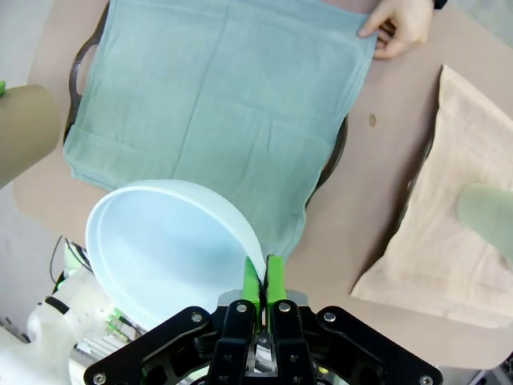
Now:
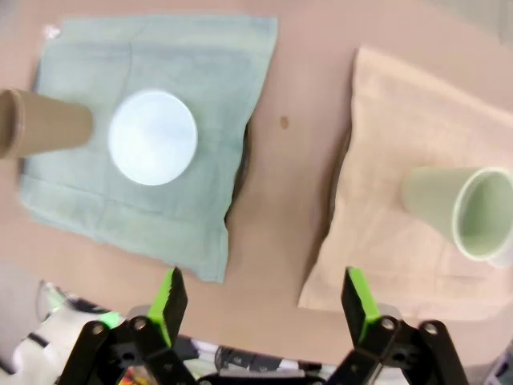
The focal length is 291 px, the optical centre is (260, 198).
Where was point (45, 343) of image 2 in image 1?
[64, 309]
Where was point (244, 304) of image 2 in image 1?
[299, 287]
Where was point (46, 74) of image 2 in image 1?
[117, 22]
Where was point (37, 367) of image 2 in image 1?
[56, 335]
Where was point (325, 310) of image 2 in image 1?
[372, 301]
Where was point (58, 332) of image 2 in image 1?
[76, 296]
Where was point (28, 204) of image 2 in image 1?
[74, 159]
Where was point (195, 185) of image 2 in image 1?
[277, 165]
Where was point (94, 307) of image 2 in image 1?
hidden
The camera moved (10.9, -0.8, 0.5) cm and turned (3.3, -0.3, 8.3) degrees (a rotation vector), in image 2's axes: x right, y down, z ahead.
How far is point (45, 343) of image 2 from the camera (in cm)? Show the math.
In image 1: (64, 309)
Lens distortion: too large to triangulate
Depth by eye ~ 43.5 cm
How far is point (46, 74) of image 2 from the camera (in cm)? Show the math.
In image 1: (117, 22)
Lens distortion: too large to triangulate
Depth by eye ~ 36.6 cm
